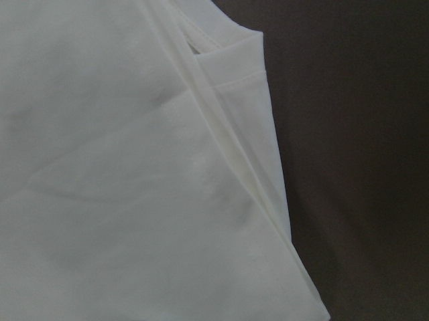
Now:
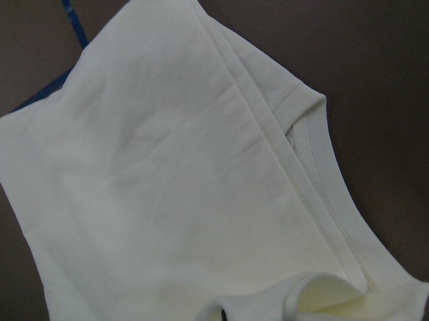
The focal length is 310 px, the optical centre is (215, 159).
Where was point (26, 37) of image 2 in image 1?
out of view
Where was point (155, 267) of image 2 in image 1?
out of view
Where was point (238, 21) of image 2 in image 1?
out of view
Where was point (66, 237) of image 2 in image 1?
out of view
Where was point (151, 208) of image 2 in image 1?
out of view
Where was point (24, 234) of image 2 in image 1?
out of view
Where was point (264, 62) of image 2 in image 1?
out of view
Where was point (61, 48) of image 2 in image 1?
out of view
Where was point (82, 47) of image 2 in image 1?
out of view
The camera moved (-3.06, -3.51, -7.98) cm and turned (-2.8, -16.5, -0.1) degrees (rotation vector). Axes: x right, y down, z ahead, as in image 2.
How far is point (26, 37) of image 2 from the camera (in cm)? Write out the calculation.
In image 1: out of view, so can't triangulate
Depth by eye: about 34.7 cm
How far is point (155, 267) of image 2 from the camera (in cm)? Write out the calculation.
In image 1: out of view, so can't triangulate
Depth by eye: about 29.9 cm
